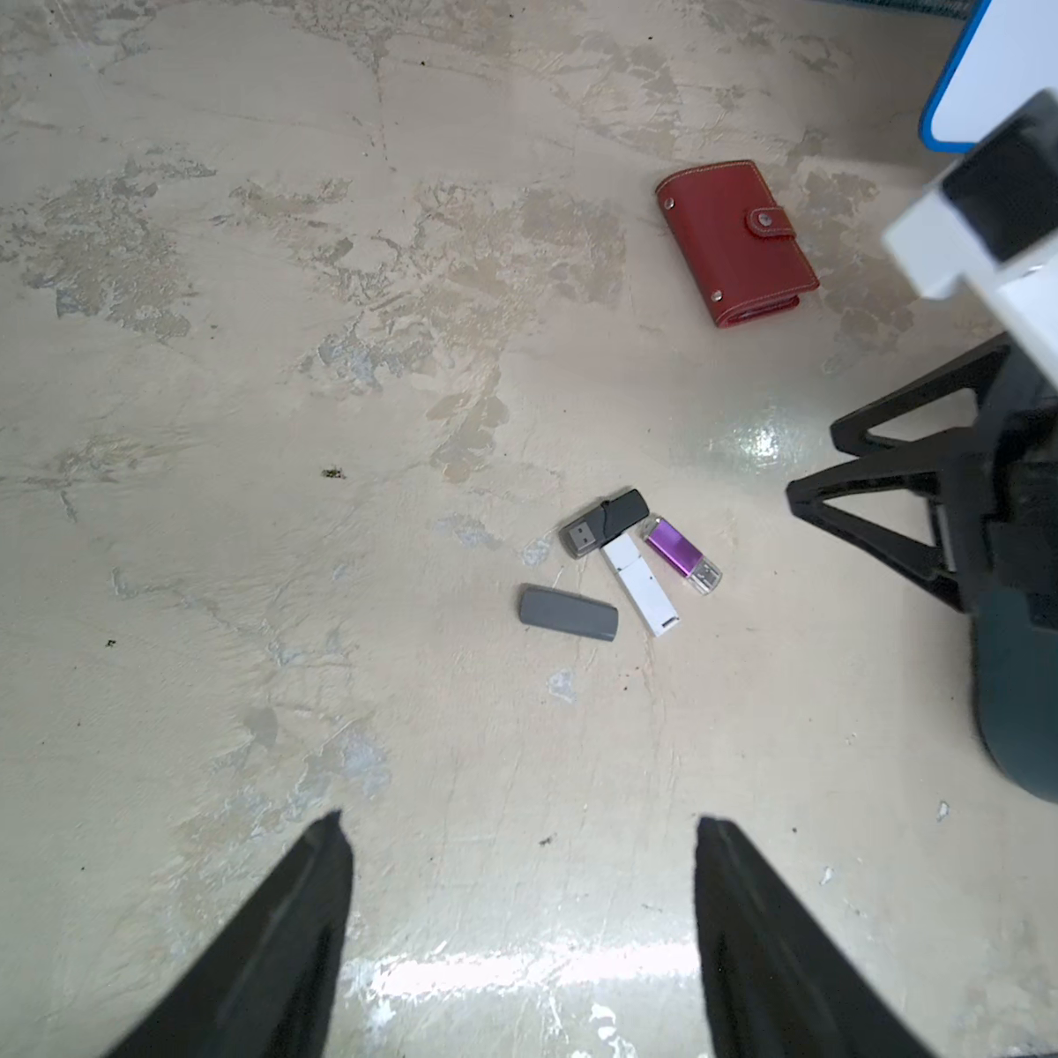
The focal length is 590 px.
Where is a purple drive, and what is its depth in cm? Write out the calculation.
Location: (664, 538)
Edges: (649, 524), (715, 586)
Apparent span = √((715 − 649)² + (586 − 524)²) = 91 px
True span ≈ 5.1 cm
Depth = focal length × true span / apparent span = 590 × 5.1 / 91 = 33.1 cm
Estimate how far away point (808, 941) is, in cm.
6.8
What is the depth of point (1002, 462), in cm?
19.7
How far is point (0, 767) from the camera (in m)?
0.271
